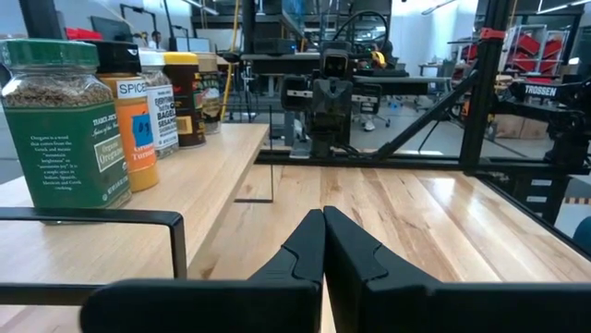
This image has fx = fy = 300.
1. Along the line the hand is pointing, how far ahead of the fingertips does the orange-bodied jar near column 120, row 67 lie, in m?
About 0.122 m.
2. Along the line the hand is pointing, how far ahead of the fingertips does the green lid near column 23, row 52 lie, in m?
About 0.067 m.
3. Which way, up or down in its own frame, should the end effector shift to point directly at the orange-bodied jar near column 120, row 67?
Up.
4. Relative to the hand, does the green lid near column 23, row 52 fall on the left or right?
Left.
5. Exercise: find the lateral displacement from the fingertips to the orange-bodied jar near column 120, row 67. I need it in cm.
13.5 cm left.
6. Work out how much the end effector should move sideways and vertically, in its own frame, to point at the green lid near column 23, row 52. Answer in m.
0.152 m left, then 0.060 m up.
